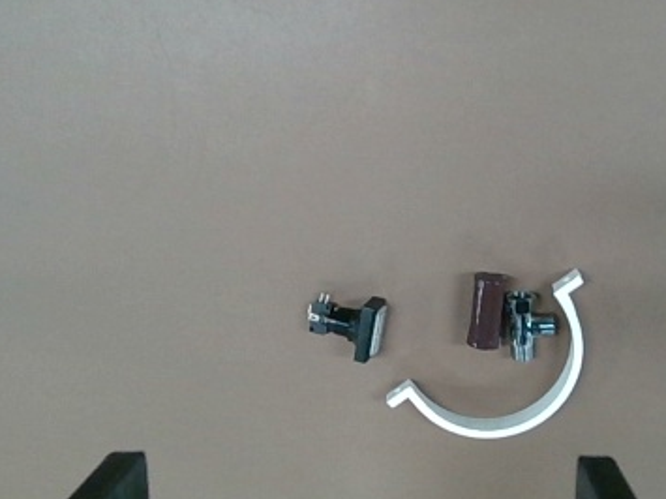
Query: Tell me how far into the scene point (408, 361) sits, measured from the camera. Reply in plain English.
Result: 64.3 centimetres.
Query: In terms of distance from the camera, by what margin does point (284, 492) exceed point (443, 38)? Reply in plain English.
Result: Looks like 11.7 centimetres.
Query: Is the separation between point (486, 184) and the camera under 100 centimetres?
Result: yes
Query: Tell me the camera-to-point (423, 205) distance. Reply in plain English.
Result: Roughly 60.9 centimetres from the viewpoint.
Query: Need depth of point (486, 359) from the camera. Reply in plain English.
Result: The depth is 63.0 centimetres.
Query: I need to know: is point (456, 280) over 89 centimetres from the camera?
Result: no
